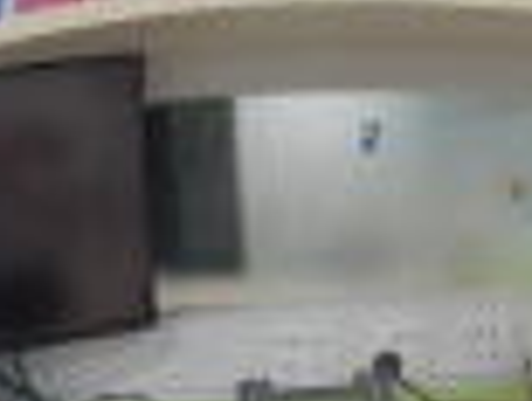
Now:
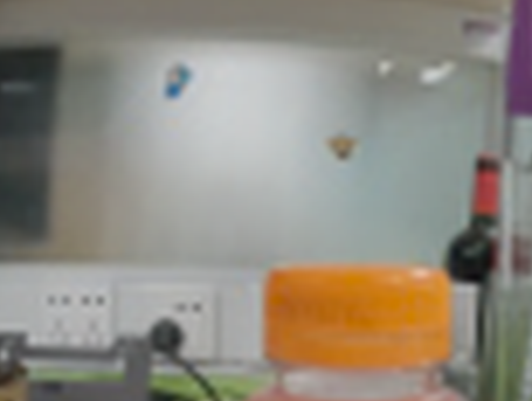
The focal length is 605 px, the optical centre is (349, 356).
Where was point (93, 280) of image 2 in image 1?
[317, 321]
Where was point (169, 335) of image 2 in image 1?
[390, 362]
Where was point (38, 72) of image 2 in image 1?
[232, 132]
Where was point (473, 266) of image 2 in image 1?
out of view
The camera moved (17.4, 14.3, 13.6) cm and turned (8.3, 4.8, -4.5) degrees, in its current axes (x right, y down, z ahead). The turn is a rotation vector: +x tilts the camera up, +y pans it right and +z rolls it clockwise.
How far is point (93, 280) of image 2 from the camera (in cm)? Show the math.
Same point in image 1: (317, 321)
Lens distortion: too large to triangulate
Depth by eye ≈ 61.1 cm
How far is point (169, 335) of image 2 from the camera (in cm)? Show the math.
Same point in image 1: (390, 362)
Lens distortion: too large to triangulate
Depth by eye ≈ 61.8 cm
